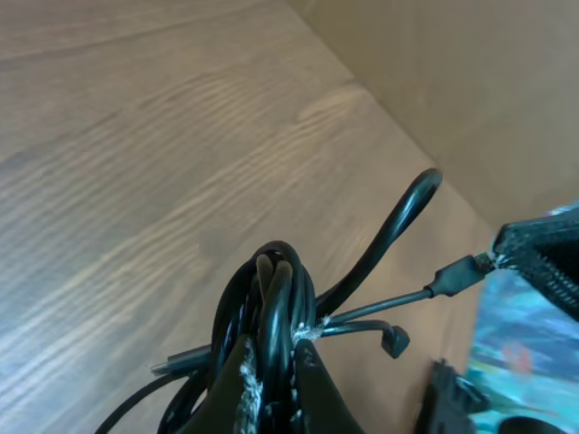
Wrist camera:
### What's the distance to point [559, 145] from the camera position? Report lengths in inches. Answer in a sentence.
From the viewpoint of this photo, point [559, 145] is 26.6 in away.

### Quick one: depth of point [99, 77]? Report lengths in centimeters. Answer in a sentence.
Along the camera's viewing axis, point [99, 77] is 42.8 cm out.

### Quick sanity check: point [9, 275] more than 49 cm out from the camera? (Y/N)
N

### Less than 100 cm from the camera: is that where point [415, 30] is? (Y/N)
Y

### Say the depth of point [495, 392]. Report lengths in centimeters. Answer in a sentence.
The distance between the lens and point [495, 392] is 105.3 cm.

